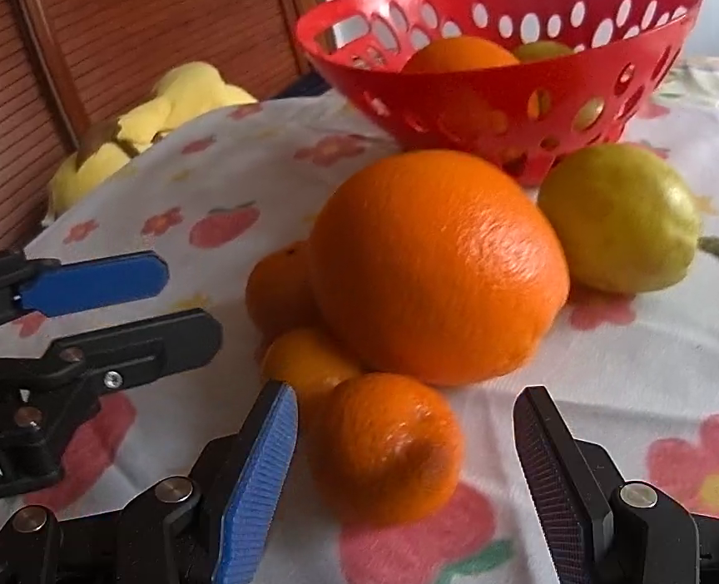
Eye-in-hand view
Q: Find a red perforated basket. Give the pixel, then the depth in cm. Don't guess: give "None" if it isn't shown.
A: x=627, y=76, 19 centimeters
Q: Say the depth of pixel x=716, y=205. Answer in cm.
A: ~22 centimeters
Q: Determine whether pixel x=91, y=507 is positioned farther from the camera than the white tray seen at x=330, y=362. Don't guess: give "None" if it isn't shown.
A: None
